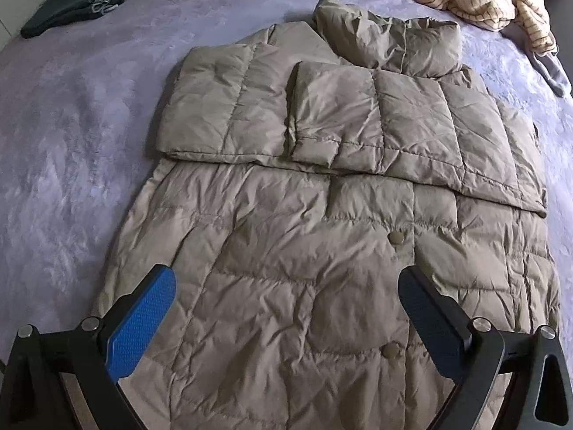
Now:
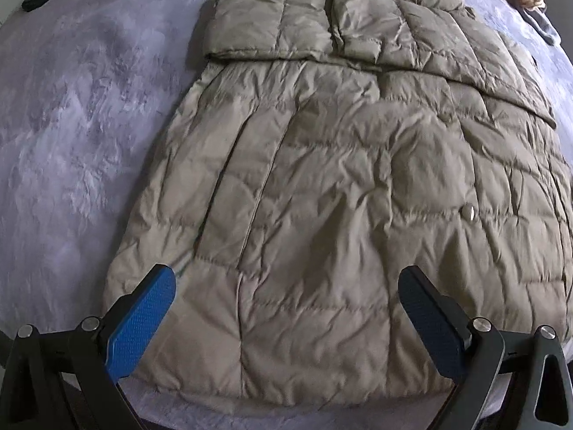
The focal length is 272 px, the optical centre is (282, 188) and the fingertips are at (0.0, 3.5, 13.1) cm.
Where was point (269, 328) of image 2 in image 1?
[190, 419]
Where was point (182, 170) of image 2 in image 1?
[129, 283]
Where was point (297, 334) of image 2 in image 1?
[209, 428]
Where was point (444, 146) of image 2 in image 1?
[376, 285]
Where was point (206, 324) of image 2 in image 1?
[146, 406]
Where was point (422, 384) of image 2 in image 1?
out of view
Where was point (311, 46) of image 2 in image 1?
[258, 148]
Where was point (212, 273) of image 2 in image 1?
[153, 368]
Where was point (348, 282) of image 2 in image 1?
[253, 401]
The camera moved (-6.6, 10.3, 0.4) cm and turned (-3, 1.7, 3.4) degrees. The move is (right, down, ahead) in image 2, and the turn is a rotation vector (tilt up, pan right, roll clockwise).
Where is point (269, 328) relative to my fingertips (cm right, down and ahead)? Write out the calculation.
Same point in image 1: (190, 419)
Lens distortion: too large to triangulate
Estimated depth ~ 17.3 cm
Right of the camera ~ -0.9 cm
Down from the camera ~ 9.8 cm
Offset = (right, down, depth) - fingertips = (-0.9, 9.8, 17.3) - (0.0, 3.5, 13.1) = (-0.9, 6.3, 4.2) cm
Between the fingers? no
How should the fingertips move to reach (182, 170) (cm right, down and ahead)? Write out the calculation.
Same point in image 1: (129, 283)
Lens distortion: too large to triangulate
Estimated depth ~ 21.8 cm
Right of the camera ~ -8.4 cm
Down from the camera ~ -1.5 cm
Offset = (right, down, depth) - fingertips = (-8.4, -1.5, 21.8) - (0.0, 3.5, 13.1) = (-8.4, -5.0, 8.7) cm
Between the fingers? no
